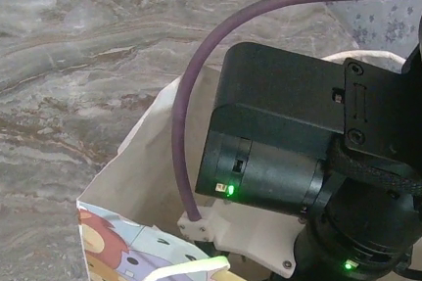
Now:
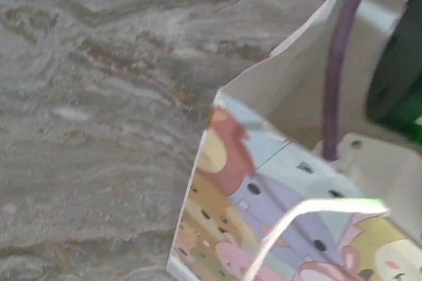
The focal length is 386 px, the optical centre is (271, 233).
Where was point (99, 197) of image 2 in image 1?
[22, 264]
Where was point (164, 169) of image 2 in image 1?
hidden
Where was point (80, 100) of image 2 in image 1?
out of view
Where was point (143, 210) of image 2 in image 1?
[68, 269]
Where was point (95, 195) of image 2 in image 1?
[18, 262]
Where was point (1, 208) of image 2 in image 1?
out of view
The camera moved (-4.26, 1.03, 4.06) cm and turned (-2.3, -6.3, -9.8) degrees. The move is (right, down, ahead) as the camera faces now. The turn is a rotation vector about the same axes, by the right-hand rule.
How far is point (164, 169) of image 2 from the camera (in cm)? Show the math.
In image 1: hidden, so can't triangulate
Depth ≈ 40.3 cm
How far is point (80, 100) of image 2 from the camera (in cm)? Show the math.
In image 1: out of view, so can't triangulate
Depth ≈ 39.8 cm
